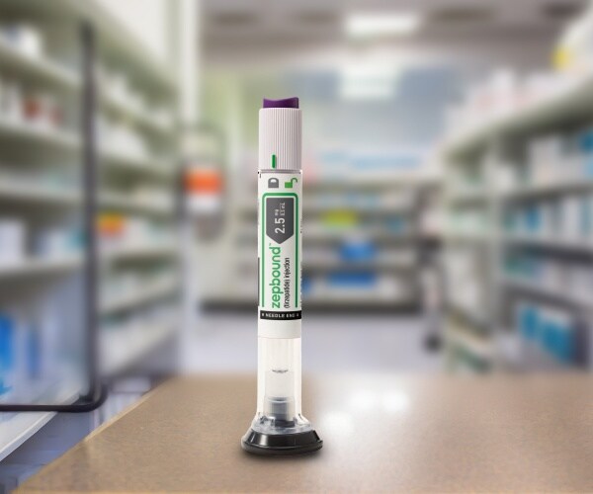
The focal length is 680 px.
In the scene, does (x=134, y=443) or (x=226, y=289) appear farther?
(x=226, y=289)

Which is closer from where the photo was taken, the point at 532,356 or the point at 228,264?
the point at 532,356

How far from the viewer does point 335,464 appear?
0.56m

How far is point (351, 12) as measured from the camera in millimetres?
8117

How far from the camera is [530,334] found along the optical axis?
3.72 meters

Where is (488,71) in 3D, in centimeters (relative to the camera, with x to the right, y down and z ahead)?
(275, -251, 978)

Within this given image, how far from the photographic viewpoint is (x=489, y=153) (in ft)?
13.2

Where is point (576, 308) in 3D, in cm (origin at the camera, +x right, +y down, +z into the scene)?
(139, 31, 339)

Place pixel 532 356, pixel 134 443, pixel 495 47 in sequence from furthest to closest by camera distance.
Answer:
pixel 495 47
pixel 532 356
pixel 134 443

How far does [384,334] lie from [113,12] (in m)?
4.50

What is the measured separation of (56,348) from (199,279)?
5.45 meters

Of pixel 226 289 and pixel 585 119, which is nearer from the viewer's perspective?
pixel 585 119

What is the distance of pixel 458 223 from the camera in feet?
16.8

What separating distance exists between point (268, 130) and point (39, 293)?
3600 mm

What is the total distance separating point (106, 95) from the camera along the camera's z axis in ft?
15.2

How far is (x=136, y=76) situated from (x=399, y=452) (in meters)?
5.27

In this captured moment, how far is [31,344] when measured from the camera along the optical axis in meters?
3.45

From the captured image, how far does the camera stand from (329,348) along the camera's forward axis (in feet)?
20.7

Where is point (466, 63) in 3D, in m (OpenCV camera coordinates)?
(2.42, -2.61, 9.73)

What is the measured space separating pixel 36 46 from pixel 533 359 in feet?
9.61

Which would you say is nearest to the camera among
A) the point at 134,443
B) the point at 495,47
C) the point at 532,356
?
the point at 134,443

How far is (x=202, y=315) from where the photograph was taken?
28.6 ft

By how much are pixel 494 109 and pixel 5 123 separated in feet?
8.69
